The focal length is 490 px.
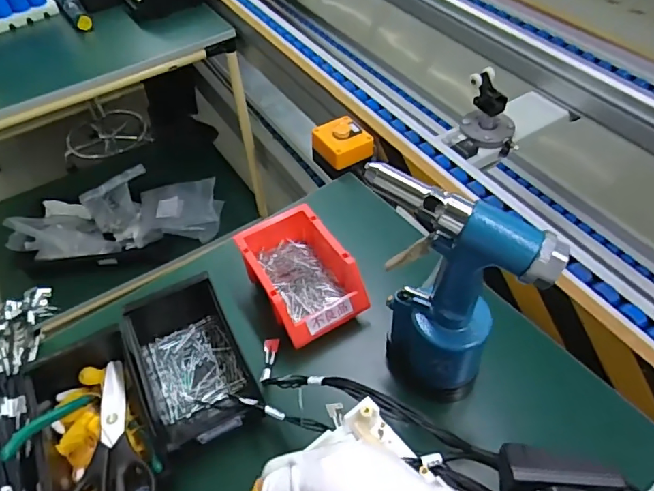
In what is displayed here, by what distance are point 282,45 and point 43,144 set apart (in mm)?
1706

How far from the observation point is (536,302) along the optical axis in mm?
661

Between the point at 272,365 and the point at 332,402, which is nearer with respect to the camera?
the point at 332,402

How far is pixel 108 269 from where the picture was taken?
1579 mm

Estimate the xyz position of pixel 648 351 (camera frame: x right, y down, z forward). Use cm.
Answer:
(35.4, 11.7, 54.3)

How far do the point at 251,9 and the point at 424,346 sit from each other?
1033 millimetres

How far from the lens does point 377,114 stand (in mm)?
893

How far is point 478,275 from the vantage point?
0.423 metres

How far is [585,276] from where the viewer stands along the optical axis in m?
0.651

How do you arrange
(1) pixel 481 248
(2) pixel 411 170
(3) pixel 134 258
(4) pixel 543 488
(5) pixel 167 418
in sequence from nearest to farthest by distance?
1. (4) pixel 543 488
2. (1) pixel 481 248
3. (5) pixel 167 418
4. (2) pixel 411 170
5. (3) pixel 134 258

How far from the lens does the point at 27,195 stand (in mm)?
1939

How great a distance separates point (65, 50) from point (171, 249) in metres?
0.636

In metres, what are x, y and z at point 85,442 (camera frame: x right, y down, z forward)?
(-0.255, 0.208, 0.520)

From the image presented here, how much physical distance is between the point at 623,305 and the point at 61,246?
1484mm

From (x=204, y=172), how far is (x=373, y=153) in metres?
1.419

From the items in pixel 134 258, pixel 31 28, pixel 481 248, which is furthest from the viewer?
pixel 134 258

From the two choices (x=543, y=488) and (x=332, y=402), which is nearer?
(x=543, y=488)

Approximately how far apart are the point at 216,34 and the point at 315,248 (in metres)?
0.791

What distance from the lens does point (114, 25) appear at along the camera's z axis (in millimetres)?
1302

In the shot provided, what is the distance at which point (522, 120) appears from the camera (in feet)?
3.877

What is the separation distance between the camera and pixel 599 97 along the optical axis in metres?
1.077

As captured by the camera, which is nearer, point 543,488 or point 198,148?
point 543,488

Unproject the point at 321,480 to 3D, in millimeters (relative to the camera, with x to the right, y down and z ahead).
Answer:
(-3, 127, 266)
